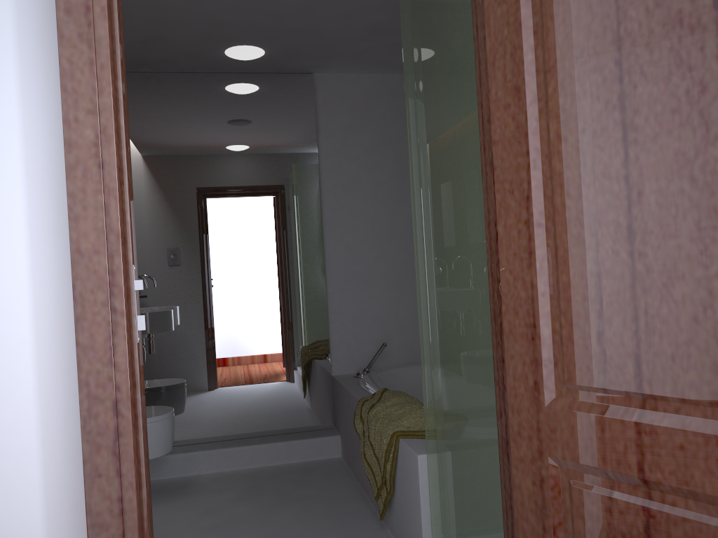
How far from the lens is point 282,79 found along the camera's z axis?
378 cm

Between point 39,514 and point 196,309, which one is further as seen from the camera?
point 196,309

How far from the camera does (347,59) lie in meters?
3.63

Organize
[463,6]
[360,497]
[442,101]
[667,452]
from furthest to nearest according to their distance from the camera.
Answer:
[360,497] > [442,101] > [463,6] > [667,452]

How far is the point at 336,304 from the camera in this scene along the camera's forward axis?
12.6ft

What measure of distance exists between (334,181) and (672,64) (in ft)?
9.92

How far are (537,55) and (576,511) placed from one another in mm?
800

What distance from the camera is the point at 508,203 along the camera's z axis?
1.16 meters

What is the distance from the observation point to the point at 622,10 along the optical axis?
3.17ft

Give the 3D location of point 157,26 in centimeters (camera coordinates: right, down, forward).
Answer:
(-97, -117, 299)

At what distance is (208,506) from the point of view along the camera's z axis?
2.99m

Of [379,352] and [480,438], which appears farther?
[379,352]

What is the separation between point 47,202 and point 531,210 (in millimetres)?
847

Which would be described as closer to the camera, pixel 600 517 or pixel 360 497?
pixel 600 517

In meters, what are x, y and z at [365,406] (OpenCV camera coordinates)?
(0.03, 0.63, 2.83)

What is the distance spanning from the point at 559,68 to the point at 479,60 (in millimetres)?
240

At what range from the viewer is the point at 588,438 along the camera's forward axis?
1045 millimetres

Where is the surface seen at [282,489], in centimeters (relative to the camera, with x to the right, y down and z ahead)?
(-39, 112, 317)

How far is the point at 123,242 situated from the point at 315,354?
2794 millimetres

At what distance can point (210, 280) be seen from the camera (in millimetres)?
3676

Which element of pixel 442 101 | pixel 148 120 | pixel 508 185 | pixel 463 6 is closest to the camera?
pixel 508 185

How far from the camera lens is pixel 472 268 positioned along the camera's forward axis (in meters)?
1.70

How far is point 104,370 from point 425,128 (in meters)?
1.33
